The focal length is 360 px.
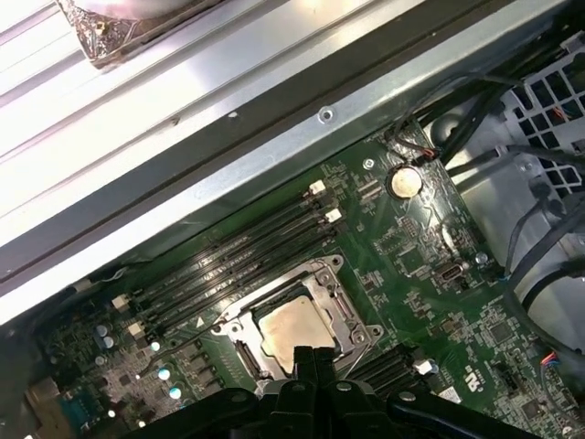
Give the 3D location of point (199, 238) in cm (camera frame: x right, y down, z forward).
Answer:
(-6.2, 1.0, 24.8)

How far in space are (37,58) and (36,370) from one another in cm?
22.6

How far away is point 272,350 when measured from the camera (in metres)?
0.243

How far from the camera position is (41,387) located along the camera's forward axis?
0.743 feet

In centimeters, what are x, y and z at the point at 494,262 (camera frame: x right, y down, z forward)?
(14.0, 2.7, 24.7)

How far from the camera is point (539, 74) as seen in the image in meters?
0.213

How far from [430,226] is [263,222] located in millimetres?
114

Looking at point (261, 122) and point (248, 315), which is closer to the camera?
point (261, 122)

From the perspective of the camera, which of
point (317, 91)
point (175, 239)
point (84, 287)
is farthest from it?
point (175, 239)

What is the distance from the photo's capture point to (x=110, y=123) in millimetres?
272

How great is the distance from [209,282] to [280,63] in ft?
0.551

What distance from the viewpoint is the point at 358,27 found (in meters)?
0.267

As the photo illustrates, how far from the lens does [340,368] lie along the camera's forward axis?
245mm

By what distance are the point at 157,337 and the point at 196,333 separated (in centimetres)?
2.6

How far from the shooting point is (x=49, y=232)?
9.8 centimetres

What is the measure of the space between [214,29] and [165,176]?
21.8 centimetres

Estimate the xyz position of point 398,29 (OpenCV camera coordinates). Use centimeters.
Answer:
(2.9, -5.2, 9.7)

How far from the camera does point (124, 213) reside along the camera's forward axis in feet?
0.326

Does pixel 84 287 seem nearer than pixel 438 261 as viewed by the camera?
Yes

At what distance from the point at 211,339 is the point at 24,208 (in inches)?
6.91

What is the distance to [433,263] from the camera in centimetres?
24.8

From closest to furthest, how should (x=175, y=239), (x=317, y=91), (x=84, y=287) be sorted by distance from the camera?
(x=317, y=91), (x=84, y=287), (x=175, y=239)
